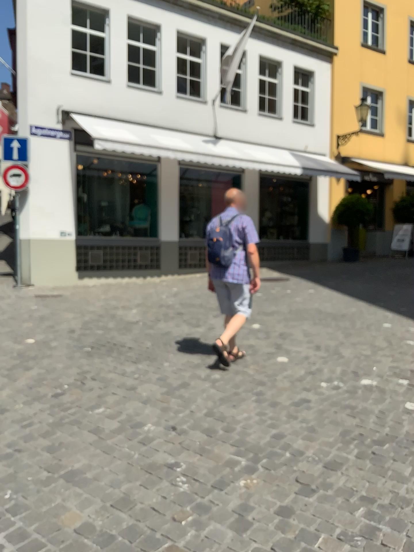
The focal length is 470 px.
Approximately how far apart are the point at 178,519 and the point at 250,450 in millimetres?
722

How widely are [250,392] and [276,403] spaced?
0.27 meters

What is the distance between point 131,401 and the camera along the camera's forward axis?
11.5ft

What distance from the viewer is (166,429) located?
303cm

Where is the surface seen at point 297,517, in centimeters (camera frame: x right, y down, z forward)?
(41, 112, 215)

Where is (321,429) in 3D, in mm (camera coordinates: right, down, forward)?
(744, 1015, 3061)

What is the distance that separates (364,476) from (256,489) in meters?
0.61

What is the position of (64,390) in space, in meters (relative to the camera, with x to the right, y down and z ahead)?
(-1.13, 0.92, 3.69)

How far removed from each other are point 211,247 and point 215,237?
12 centimetres

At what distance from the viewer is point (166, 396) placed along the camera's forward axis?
3.57 metres

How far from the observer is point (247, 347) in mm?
4914

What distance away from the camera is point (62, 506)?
223 centimetres

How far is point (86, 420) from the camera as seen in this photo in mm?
3166

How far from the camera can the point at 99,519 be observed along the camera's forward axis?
214 centimetres

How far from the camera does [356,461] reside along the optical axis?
266cm

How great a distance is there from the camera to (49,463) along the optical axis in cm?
262
